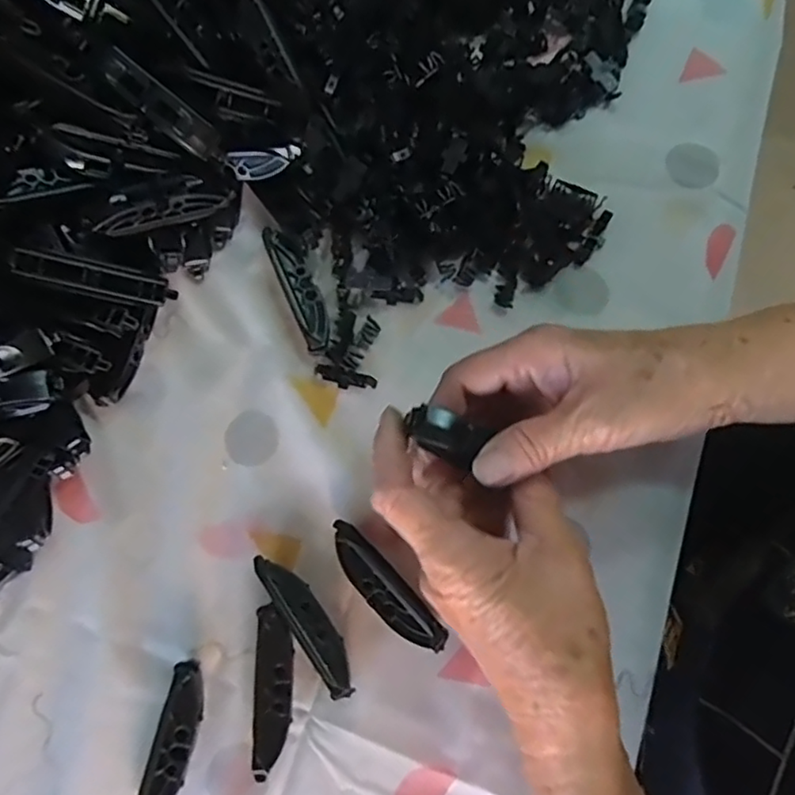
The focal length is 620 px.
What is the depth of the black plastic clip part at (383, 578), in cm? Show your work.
Endpoints: (333, 526), (444, 646)
Actual size ≈ 8.6 cm
Size in the image = sqrt((444 - 333)^2 + (646 - 526)^2) = 163 px
Distance = focal length * actual size / size in the image = 620 * 8.6 / 163 = 32.7 cm
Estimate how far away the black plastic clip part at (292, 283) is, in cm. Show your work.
Endpoints: (270, 228), (324, 352)
Actual size ≈ 7.9 cm
Size in the image = sqrt((324 - 270)^2 + (352 - 228)^2) = 135 px
Distance = focal length * actual size / size in the image = 620 * 7.9 / 135 = 36.3 cm
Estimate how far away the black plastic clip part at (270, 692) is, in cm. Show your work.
Endpoints: (271, 603), (265, 779)
Actual size ≈ 8.9 cm
Size in the image = sqrt((271 - 265)^2 + (779 - 603)^2) = 176 px
Distance = focal length * actual size / size in the image = 620 * 8.9 / 176 = 31.4 cm
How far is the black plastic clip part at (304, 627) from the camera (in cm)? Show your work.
Endpoints: (258, 555), (347, 697)
Actual size ≈ 8.7 cm
Size in the image = sqrt((347 - 258)^2 + (697 - 555)^2) = 168 px
Distance = focal length * actual size / size in the image = 620 * 8.7 / 168 = 32.1 cm
